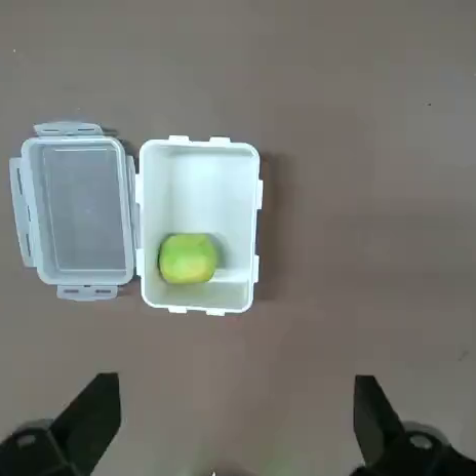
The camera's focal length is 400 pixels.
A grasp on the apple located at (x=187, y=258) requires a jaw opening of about 79 millimetres.
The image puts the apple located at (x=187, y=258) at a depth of 538 millimetres.
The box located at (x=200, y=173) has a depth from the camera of 591 millimetres.
